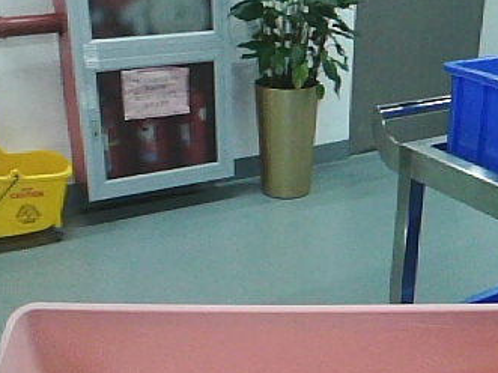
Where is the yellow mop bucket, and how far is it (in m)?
(9, 199), 3.054 m
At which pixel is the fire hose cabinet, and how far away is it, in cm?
(154, 35), 311.7 cm
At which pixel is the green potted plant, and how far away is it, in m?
(297, 47), 3.283 m
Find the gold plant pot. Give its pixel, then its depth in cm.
(286, 116), 331.9 cm
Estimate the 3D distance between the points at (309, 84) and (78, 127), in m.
1.047
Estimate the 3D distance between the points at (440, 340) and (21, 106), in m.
3.172
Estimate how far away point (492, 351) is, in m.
0.425
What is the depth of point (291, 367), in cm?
44.5
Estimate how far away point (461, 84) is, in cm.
134.2
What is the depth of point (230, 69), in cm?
326.3
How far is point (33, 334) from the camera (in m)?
0.413
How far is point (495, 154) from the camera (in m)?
1.327
